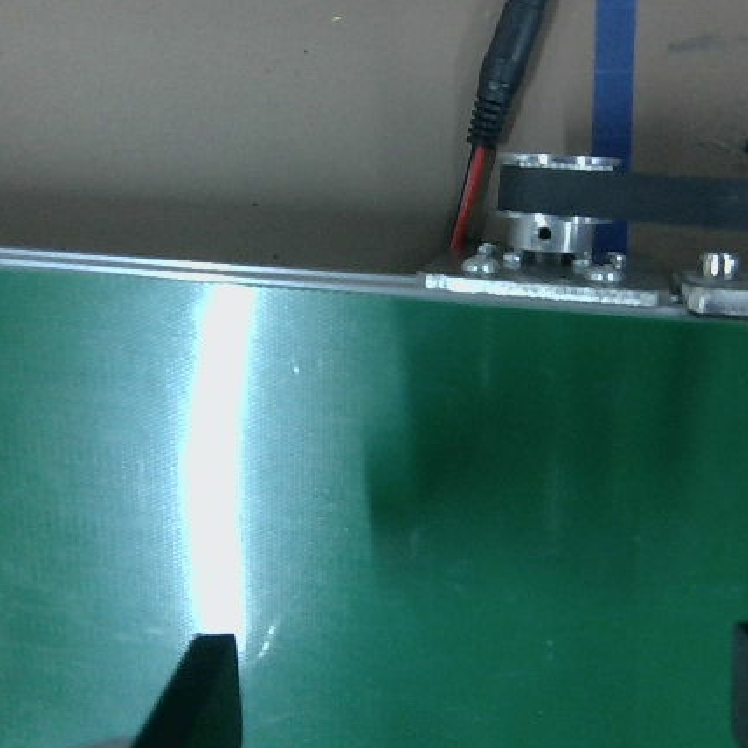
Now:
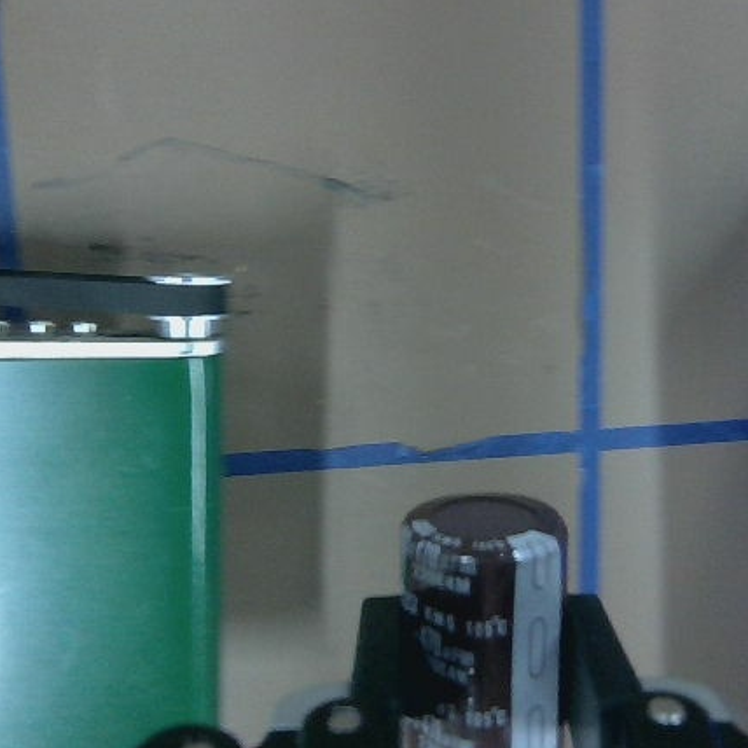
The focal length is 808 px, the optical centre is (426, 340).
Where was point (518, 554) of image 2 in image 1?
out of view
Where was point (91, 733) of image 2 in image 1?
out of view
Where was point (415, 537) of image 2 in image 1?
moved
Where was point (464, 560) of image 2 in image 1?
out of view
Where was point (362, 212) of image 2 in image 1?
out of view
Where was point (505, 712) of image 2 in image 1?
out of view
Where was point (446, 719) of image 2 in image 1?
moved
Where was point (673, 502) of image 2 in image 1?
out of view
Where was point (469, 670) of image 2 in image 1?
moved
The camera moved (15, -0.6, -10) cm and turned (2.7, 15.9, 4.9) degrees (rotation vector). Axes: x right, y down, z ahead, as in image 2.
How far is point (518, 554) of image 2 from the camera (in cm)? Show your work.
In image 1: out of view, so can't triangulate
Depth ≈ 14.0 cm
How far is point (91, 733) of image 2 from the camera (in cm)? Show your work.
In image 1: out of view, so can't triangulate
Depth ≈ 28.1 cm
